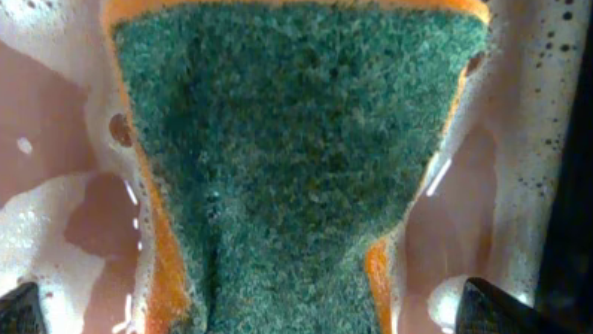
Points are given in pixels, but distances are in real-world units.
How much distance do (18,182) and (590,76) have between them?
0.11 metres

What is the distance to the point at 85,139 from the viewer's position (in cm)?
9.1

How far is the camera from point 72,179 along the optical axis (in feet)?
0.30

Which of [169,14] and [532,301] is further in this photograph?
[532,301]

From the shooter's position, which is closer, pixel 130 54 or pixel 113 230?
pixel 130 54

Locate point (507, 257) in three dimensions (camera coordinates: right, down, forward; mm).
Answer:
(46, 19, 111)

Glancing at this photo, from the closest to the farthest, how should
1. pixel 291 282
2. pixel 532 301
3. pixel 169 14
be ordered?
pixel 169 14, pixel 291 282, pixel 532 301

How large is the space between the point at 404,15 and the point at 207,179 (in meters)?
0.04

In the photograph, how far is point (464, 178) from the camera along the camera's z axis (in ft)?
0.34

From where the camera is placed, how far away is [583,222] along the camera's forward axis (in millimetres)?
103

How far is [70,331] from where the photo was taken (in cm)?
10.7

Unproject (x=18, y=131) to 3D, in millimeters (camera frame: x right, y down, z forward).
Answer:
(-53, -7, 88)

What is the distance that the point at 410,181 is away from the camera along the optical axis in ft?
0.30

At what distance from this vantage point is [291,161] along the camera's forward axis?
3.19 inches

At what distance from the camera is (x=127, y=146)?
0.303ft

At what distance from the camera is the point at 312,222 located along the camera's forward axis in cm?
8.6

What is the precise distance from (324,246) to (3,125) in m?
0.06

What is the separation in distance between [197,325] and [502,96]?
0.07 metres

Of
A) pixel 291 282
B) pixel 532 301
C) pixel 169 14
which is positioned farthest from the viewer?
pixel 532 301

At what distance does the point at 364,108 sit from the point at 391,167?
0.01 metres

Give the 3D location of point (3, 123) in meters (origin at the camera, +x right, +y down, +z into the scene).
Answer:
(-0.055, -0.008, 0.087)

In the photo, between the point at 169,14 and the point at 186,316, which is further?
the point at 186,316

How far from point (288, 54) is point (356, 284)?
4.6cm
